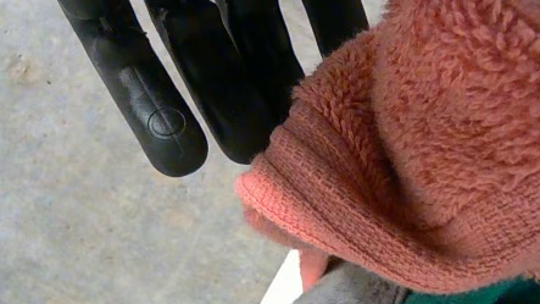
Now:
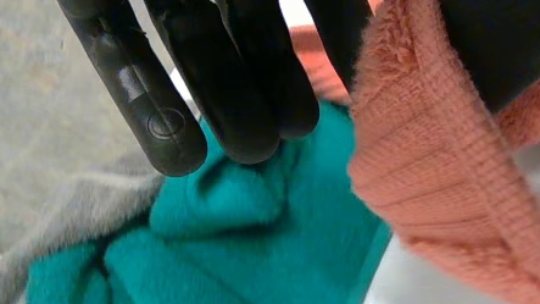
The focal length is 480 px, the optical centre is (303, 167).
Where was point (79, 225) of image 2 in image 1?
out of view
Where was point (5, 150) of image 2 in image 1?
[141, 293]
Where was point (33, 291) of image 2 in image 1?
out of view
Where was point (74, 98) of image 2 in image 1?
[214, 233]
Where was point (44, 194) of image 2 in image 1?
out of view
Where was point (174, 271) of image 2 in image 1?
out of view
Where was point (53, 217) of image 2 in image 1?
out of view
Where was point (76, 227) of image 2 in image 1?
out of view
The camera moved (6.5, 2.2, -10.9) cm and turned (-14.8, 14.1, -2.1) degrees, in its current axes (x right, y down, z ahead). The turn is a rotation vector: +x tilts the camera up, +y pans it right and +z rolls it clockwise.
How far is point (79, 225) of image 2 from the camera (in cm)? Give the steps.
In image 1: out of view, so can't triangulate
Depth: about 32.4 cm
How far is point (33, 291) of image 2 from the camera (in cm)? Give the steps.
In image 1: out of view, so can't triangulate
Depth: about 29.8 cm
